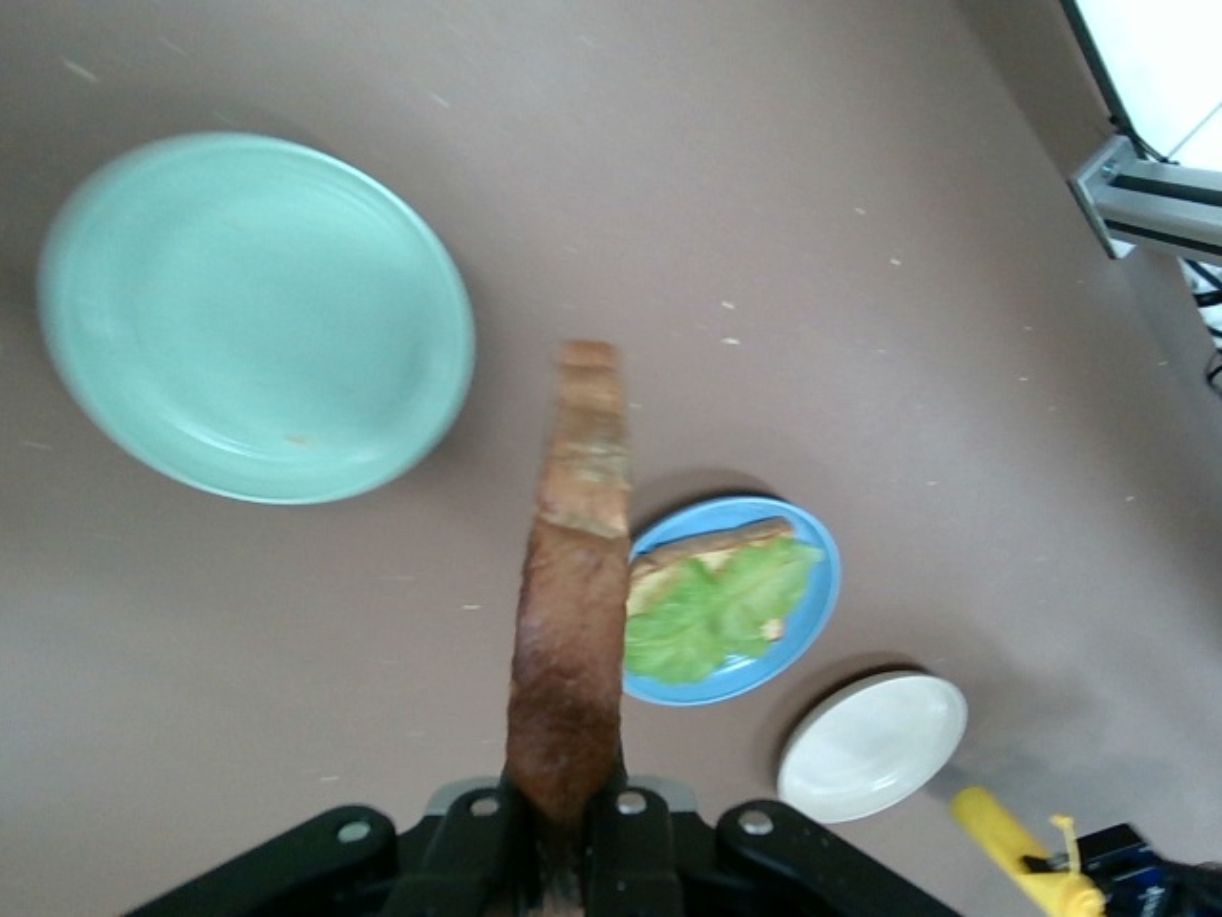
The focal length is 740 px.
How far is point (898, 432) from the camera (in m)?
0.564
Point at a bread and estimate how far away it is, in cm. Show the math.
Pixel: (562, 749)
Opposite edges: (522, 580), (627, 586)
Size in the image = sqrt((627 - 522)^2 + (586 - 580)^2) = 105 px
Actual size: about 1.8 cm
Distance from the camera = focal length * actual size / size in the image = 740 * 1.8 / 105 = 12.7 cm
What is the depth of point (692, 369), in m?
0.493
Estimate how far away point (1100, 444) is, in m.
0.625
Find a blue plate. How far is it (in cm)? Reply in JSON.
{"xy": [745, 673], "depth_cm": 62.6}
